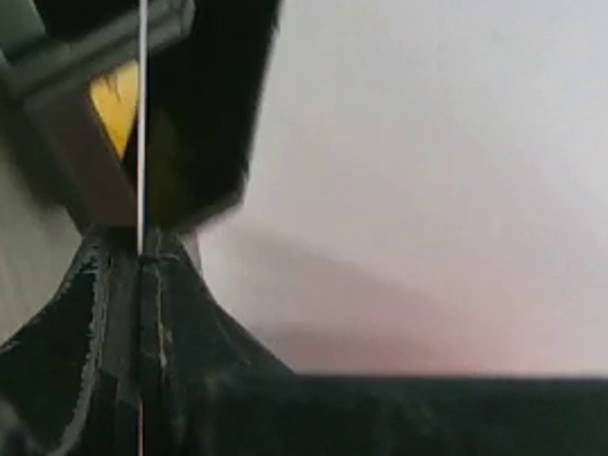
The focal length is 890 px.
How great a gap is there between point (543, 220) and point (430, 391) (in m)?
0.577

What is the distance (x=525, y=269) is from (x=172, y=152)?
30.3 centimetres

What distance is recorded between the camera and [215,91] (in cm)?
41.8

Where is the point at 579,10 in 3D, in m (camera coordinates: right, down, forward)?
(0.153, -0.123, 0.518)

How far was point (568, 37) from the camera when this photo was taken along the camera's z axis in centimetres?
52.7

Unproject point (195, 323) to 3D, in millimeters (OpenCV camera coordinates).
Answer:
(-13, 11, 104)

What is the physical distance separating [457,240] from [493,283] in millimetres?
41

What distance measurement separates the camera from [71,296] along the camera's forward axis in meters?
0.112

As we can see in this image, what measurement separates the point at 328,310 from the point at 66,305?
558 millimetres

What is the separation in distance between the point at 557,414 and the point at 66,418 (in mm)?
50

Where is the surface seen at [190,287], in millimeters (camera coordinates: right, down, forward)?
(-15, 8, 118)

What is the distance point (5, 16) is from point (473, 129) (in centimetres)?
36.5

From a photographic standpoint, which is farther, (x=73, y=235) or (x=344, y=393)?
(x=73, y=235)

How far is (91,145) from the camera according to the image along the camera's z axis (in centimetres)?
31.9

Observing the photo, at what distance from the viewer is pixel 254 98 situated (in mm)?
415

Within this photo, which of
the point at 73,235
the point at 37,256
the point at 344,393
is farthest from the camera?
the point at 73,235

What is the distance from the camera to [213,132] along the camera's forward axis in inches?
15.95

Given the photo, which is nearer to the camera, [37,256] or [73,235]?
[37,256]

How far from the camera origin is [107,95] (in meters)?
0.361

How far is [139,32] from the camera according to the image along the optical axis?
0.287 meters

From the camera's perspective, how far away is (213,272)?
0.659 meters

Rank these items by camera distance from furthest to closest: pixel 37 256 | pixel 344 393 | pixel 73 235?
1. pixel 73 235
2. pixel 37 256
3. pixel 344 393
